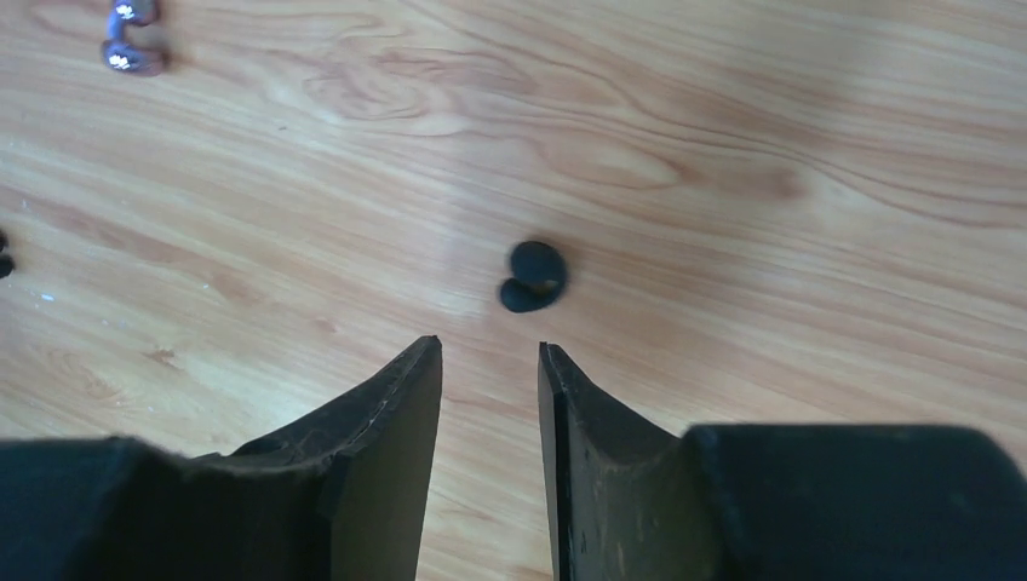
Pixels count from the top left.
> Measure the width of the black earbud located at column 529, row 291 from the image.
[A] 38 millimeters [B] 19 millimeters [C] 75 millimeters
[B]
